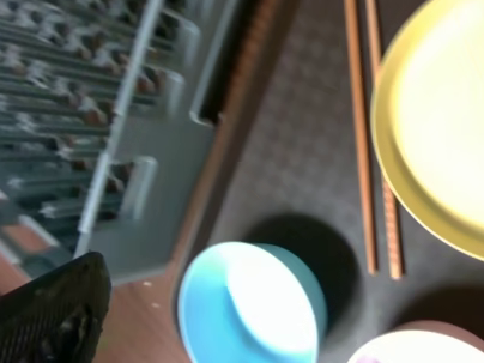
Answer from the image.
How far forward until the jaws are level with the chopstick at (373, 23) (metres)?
0.227
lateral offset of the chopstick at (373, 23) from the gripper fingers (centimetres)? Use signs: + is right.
+5.5
